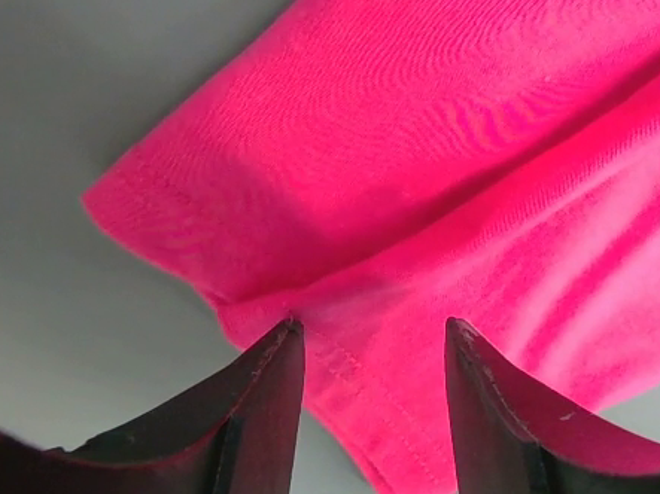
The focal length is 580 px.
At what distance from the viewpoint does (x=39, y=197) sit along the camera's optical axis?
0.492 feet

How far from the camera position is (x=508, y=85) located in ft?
0.436

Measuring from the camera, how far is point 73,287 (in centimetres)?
16.4

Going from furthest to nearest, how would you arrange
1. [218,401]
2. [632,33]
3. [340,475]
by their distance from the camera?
[340,475]
[632,33]
[218,401]

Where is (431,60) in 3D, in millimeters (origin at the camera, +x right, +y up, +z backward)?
(23, 42, -129)

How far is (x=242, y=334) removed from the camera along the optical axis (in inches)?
6.33

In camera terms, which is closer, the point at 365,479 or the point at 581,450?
the point at 581,450

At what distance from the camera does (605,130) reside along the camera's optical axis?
13.4cm

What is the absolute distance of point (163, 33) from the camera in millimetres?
131

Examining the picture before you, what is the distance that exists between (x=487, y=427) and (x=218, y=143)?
3.35 inches

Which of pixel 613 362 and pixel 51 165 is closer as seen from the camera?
pixel 51 165

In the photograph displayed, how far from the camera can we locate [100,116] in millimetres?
140

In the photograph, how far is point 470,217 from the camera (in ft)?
0.468

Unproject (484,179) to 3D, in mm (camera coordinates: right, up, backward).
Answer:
(39, 17, -143)

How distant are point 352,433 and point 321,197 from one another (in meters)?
0.081

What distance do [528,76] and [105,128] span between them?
100 millimetres

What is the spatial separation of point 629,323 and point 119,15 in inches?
6.19

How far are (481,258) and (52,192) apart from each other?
0.109 m

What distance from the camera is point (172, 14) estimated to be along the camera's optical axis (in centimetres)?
12.9

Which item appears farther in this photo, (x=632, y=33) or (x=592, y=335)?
(x=592, y=335)

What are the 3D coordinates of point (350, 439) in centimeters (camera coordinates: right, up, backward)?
(0.7, -6.2, -18.5)

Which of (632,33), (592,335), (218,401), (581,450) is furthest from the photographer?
(592,335)

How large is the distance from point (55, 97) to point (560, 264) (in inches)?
5.18
